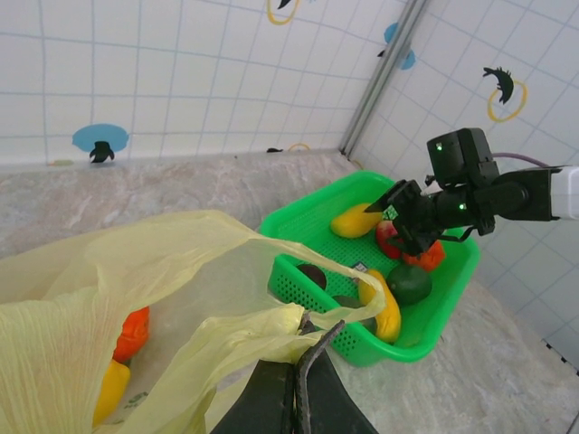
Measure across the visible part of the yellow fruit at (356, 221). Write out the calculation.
Actual size ~ 5.4 cm
Endpoints: (348, 209), (364, 234)
Apparent size = sqrt((364 - 348)**2 + (234 - 209)**2) = 30 px
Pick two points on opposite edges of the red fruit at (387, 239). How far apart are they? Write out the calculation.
Actual size ~ 7.1 cm
Endpoints: (383, 221), (391, 258)
Apparent size = sqrt((391 - 383)**2 + (258 - 221)**2) = 38 px
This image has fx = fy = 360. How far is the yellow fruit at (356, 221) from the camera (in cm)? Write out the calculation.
Depth = focal length * actual size / apparent size = 360 * 5.4 / 30 = 64.8 cm
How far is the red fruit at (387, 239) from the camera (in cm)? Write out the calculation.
Depth = focal length * actual size / apparent size = 360 * 7.1 / 38 = 67.3 cm
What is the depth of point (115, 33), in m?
0.522
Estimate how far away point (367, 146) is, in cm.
97.6
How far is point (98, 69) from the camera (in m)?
0.541
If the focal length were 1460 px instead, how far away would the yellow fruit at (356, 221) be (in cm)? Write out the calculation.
Depth = focal length * actual size / apparent size = 1460 * 5.4 / 30 = 262.8 cm
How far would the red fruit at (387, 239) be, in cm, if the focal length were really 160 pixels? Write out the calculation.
Depth = focal length * actual size / apparent size = 160 * 7.1 / 38 = 29.9 cm
